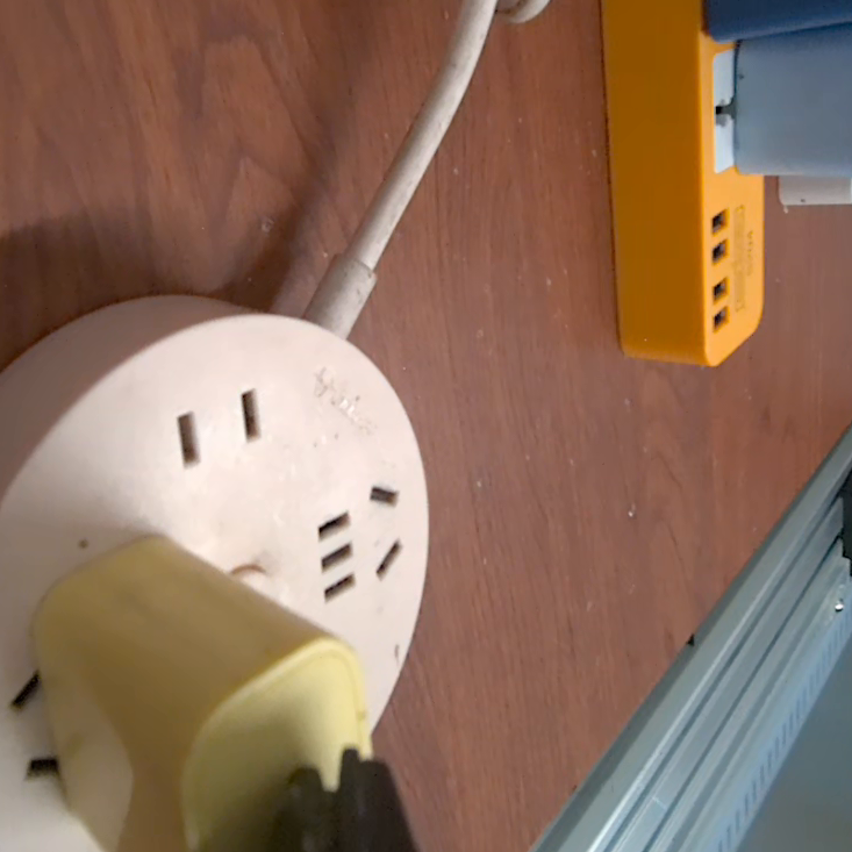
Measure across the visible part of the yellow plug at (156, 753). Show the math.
Physical span ≈ 3.6 cm
Opposite edges: (100, 842), (259, 592)
Span in the image = sqrt((259 - 100)^2 + (842 - 592)^2) = 296 px
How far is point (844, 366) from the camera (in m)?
0.459
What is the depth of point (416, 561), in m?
0.162
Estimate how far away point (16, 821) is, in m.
0.112
